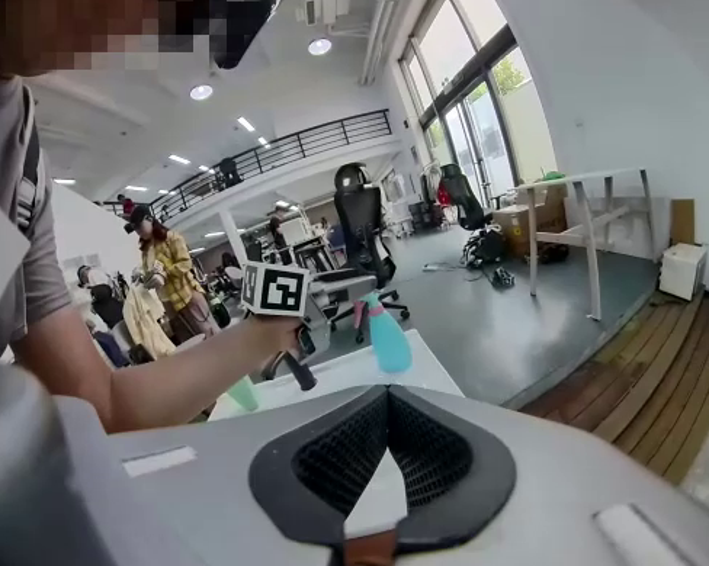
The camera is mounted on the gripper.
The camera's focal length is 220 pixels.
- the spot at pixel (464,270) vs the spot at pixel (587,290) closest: the spot at pixel (587,290)
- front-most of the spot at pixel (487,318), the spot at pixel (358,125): the spot at pixel (487,318)
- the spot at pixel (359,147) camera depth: 528 centimeters
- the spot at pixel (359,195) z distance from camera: 137 centimeters
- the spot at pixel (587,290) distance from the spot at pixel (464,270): 118 centimeters
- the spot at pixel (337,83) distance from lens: 490 centimeters
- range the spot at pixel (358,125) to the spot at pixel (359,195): 544 centimeters
